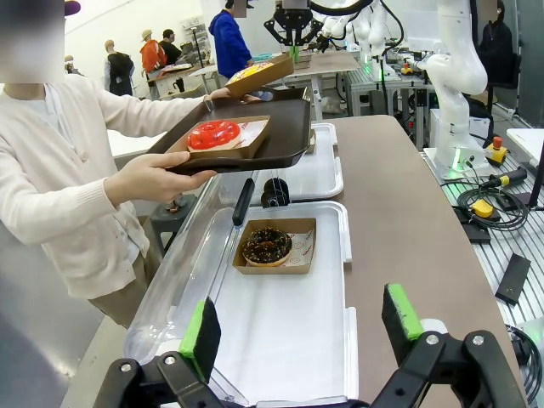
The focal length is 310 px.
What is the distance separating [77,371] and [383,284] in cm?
170.1

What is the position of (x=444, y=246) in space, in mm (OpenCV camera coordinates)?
(327, 72, 516)

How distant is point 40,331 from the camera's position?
5.007ft

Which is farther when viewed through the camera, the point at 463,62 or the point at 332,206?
the point at 463,62

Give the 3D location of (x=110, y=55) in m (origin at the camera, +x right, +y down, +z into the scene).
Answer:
(-2.131, -2.027, 3.355)

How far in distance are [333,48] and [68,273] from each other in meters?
3.226

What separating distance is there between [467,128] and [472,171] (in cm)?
15.0

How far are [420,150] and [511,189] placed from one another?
5.541ft

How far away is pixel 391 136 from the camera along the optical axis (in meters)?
0.921

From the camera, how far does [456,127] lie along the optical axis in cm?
86.8

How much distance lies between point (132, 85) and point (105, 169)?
145.79 inches

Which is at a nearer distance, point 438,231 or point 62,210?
point 62,210

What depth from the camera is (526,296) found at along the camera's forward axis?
507mm

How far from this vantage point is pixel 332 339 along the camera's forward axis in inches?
16.23

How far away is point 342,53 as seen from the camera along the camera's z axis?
102.88 inches

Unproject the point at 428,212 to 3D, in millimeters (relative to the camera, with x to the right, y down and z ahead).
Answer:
(335, 9, 601)

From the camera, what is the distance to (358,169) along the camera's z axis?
78.9cm

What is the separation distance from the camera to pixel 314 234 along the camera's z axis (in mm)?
579

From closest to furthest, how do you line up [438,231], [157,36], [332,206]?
[438,231]
[332,206]
[157,36]

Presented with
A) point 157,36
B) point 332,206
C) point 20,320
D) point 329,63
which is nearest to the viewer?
point 332,206

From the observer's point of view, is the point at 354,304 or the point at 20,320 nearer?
the point at 354,304

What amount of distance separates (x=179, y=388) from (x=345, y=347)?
34.1 cm

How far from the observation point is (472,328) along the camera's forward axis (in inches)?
14.59
